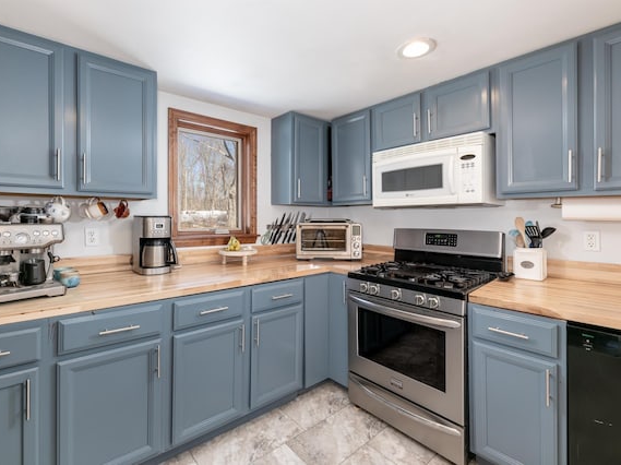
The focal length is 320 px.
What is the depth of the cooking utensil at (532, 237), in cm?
192.9
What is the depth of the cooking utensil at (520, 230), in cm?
202.7
